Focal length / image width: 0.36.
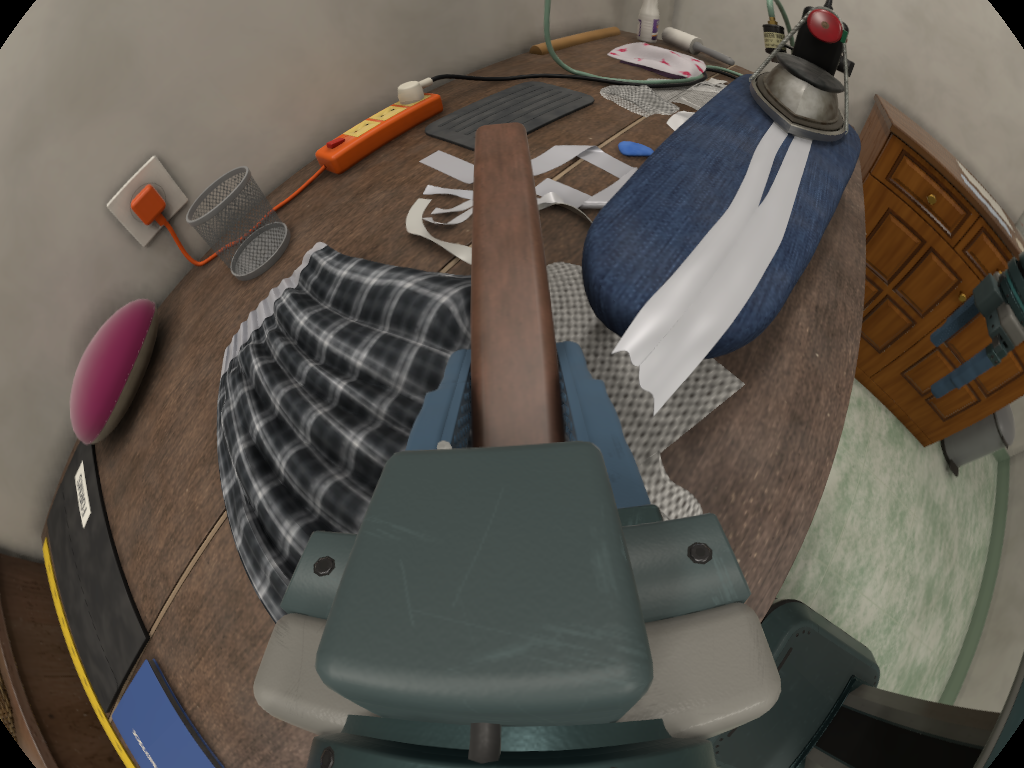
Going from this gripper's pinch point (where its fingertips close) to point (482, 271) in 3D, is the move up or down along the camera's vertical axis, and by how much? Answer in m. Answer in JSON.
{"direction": "up", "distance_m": 0.039}

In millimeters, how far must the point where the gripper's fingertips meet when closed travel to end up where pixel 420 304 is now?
97

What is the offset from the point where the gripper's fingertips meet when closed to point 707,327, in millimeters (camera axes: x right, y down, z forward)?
(78, -13, -33)

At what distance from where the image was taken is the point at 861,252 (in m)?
0.28

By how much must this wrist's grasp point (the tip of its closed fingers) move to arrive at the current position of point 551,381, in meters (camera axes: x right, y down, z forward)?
(0.013, 0.009, -0.031)

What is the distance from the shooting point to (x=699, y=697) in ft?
0.10

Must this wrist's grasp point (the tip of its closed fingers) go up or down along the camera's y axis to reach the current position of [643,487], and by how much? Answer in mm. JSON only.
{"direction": "down", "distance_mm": 35}

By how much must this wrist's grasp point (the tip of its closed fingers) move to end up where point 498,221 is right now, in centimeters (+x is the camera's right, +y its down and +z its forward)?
(-0.8, -6.9, 0.0)

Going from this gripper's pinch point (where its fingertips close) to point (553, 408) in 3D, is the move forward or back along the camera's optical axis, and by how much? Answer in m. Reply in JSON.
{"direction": "back", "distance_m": 0.035}

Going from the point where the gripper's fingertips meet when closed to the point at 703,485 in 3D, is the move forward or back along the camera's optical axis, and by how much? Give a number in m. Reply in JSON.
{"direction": "forward", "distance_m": 0.036}

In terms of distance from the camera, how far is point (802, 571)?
30.31 inches

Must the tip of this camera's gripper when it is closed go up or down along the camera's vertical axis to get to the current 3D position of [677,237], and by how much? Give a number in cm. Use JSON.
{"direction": "up", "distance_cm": 6.2}

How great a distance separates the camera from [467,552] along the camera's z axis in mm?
35

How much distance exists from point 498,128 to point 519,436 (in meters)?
0.20

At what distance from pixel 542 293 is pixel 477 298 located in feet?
0.09

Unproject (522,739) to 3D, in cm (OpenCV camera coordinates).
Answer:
(0.1, 3.7, 2.6)

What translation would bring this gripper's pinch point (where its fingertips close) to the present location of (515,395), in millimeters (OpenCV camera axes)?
(-1, 14, -33)

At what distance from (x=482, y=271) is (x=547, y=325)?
3.9 centimetres

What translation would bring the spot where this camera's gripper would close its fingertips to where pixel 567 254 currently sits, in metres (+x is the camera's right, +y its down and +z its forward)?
(0.043, -0.096, 0.118)

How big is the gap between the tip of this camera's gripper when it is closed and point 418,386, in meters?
0.08
